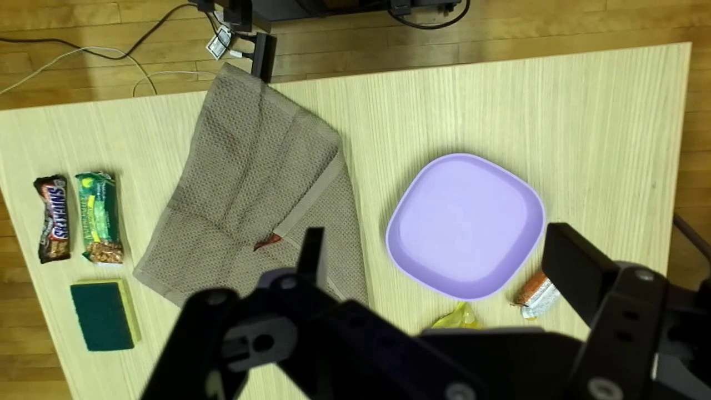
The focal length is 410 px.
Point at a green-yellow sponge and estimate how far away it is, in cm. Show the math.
Position in the image: (100, 296)
Endpoints: (79, 322), (132, 307)
Apparent size = √((132 − 79)² + (322 − 307)²) = 55 px
Actual size ≈ 8.1 cm
Depth = focal length × actual size ÷ apparent size = 410 × 8.1 ÷ 55 = 60.4 cm
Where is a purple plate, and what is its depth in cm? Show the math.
Position in the image: (467, 221)
Endpoints: (429, 286), (501, 167)
Apparent size = √((501 − 429)² + (286 − 167)²) = 139 px
Actual size ≈ 18.6 cm
Depth = focal length × actual size ÷ apparent size = 410 × 18.6 ÷ 139 = 54.9 cm
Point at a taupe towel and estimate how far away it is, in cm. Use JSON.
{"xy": [265, 182], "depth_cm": 54.4}
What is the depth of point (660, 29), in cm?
115.3
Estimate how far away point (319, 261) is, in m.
0.129
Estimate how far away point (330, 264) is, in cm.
56.7
